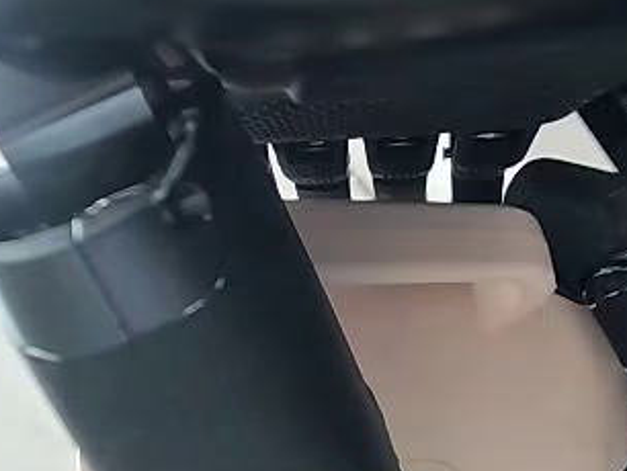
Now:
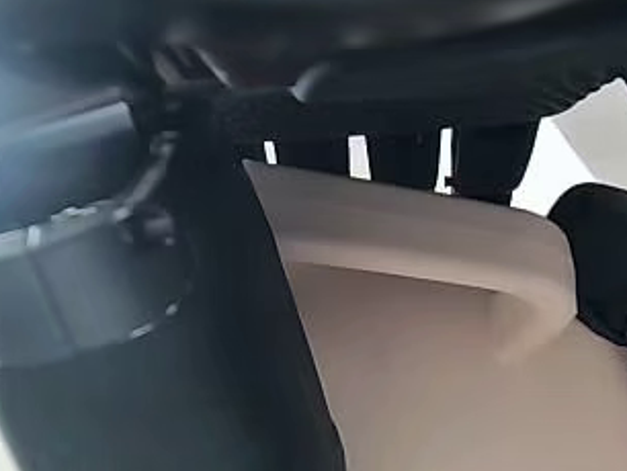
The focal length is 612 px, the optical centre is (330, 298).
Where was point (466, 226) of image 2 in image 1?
moved
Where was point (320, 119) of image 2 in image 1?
on the gripper
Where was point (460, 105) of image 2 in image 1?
on the gripper
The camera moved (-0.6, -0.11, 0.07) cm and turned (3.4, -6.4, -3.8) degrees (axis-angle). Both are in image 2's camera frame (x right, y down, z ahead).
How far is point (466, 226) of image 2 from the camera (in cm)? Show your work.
Match in image 1: it moved, so can't triangulate
Depth ≈ 8.2 cm
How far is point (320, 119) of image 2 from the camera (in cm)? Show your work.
Match in image 1: it moves with the camera, so can't triangulate
Depth ≈ 7.6 cm
